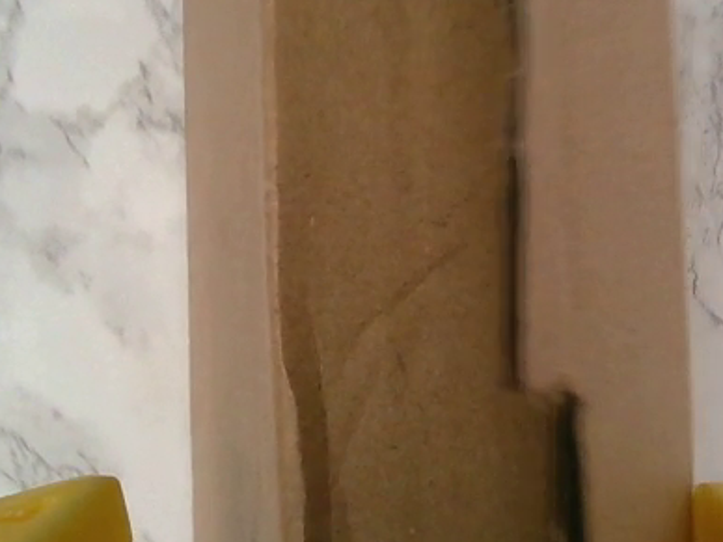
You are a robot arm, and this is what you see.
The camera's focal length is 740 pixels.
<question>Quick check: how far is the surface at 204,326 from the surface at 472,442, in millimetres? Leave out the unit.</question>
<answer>154</answer>
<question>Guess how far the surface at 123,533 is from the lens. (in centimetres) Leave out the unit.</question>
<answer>9.6</answer>
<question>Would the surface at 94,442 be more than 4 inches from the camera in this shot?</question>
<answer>Yes.</answer>
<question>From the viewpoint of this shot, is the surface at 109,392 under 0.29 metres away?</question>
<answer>Yes.</answer>
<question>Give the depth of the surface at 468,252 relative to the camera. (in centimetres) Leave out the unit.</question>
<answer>8.7</answer>
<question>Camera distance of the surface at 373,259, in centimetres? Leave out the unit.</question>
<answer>8.5</answer>
